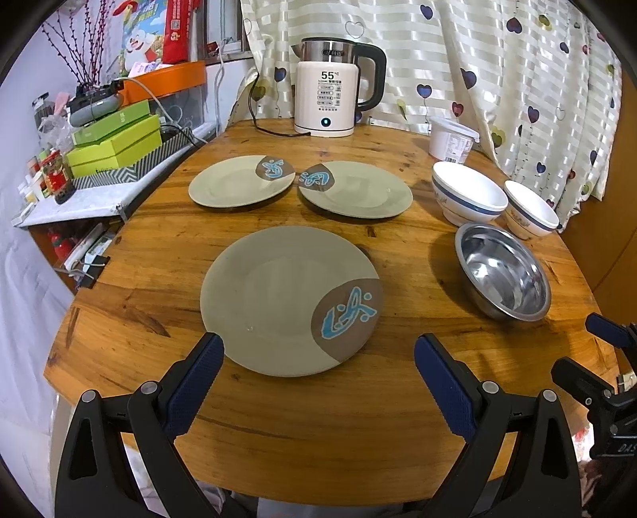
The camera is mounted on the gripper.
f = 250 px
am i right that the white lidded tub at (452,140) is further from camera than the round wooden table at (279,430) yes
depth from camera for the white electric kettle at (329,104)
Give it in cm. about 43.6 centimetres
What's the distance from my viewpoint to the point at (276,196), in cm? about 31.0 centimetres
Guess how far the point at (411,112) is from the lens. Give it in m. about 0.583 metres
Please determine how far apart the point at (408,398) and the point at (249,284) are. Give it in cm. about 15.9 centimetres
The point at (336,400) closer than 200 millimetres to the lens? yes
